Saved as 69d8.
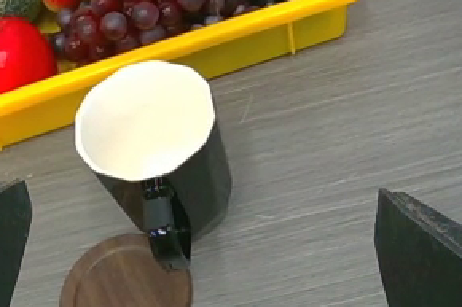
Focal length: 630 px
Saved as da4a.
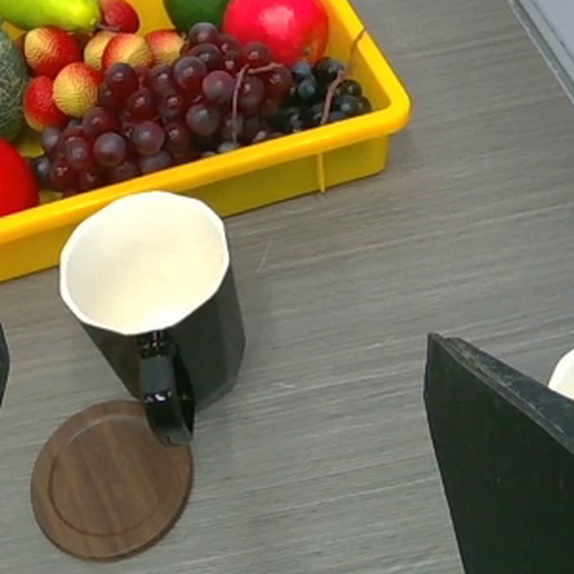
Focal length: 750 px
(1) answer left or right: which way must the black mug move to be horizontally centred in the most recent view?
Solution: Right.
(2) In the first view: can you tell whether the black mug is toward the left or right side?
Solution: Left.
